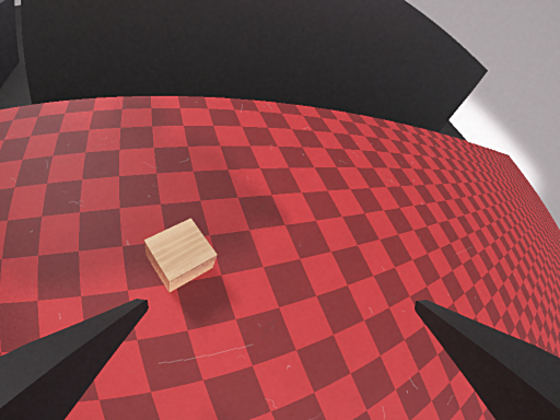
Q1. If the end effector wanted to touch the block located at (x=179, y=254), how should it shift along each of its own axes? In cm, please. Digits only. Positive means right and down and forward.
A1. (-5.5, -1.0, +4.2)

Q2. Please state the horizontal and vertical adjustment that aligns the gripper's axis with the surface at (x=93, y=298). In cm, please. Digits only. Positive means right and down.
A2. (-10.3, +1.2)

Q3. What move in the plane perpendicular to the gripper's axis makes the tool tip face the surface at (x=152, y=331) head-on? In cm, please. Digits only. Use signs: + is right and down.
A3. (-6.8, +2.9)

